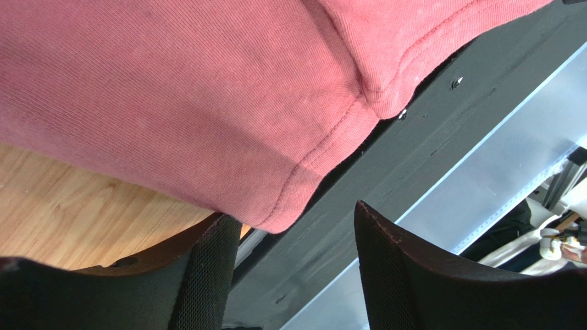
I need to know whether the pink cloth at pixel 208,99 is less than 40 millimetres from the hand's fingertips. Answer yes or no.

No

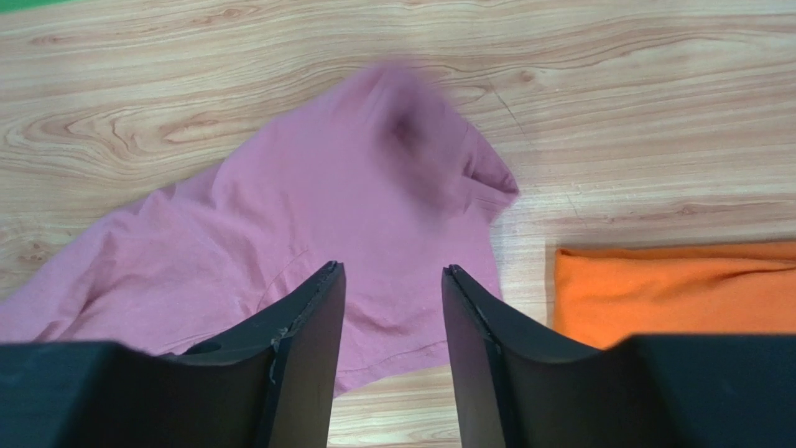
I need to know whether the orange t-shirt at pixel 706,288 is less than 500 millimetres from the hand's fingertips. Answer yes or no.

Yes

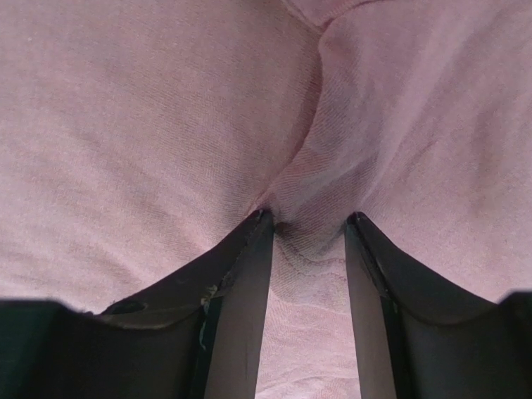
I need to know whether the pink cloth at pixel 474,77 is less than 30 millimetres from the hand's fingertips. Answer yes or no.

No

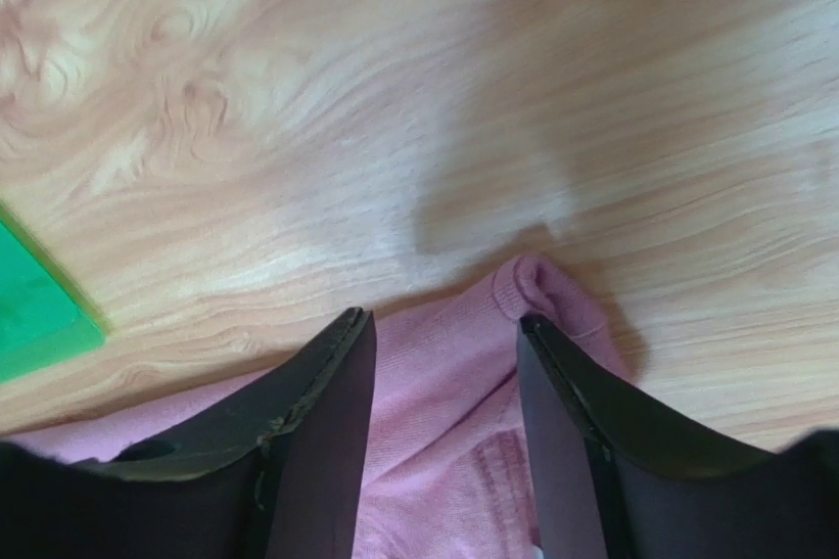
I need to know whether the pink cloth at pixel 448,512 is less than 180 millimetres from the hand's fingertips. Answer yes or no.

Yes

